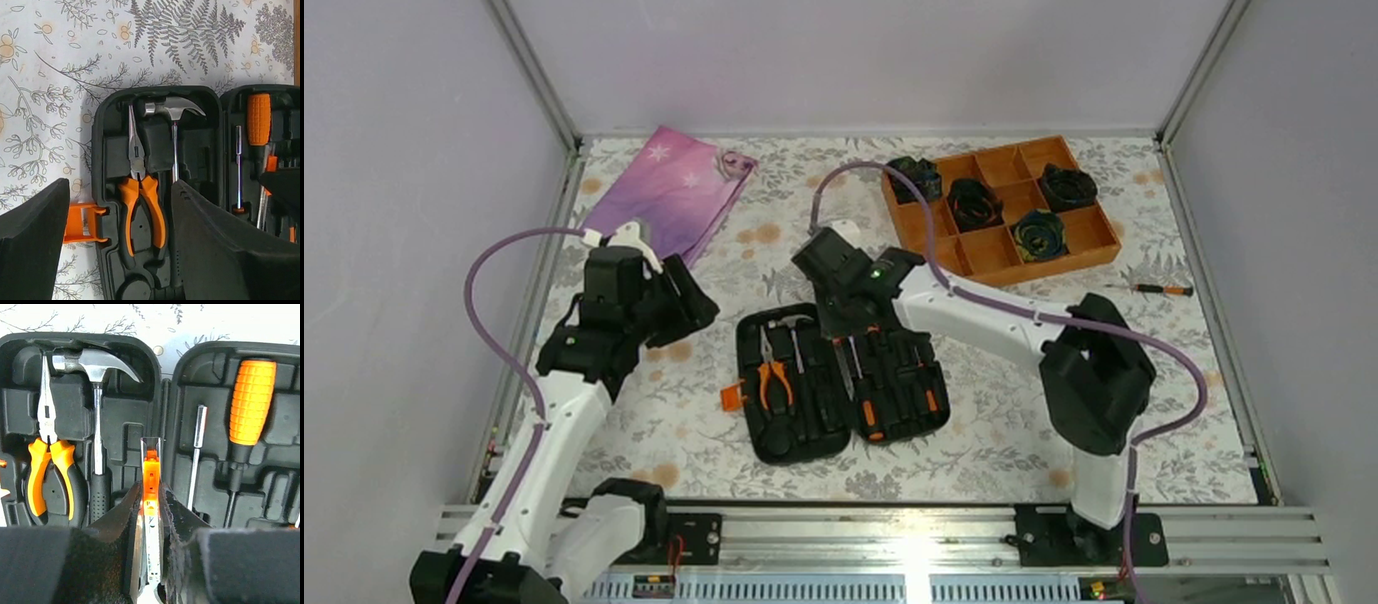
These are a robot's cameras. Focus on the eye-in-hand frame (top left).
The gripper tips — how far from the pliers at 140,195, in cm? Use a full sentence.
The pliers at 140,195 sits 15.7cm from the gripper's fingertips.
